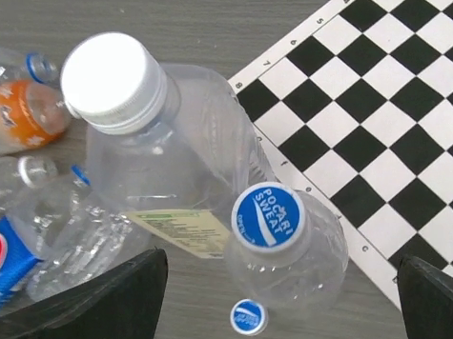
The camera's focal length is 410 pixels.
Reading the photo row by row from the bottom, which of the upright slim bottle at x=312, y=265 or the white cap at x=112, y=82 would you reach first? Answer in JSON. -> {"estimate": "the upright slim bottle"}
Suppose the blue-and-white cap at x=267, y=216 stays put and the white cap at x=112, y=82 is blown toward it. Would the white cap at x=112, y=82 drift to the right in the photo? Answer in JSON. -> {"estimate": "yes"}
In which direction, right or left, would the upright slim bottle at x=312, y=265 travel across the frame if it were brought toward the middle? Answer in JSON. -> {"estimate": "left"}
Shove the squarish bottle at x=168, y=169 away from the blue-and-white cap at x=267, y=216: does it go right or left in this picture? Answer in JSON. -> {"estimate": "left"}
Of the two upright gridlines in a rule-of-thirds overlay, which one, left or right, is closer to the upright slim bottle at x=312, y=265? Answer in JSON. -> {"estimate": "right"}
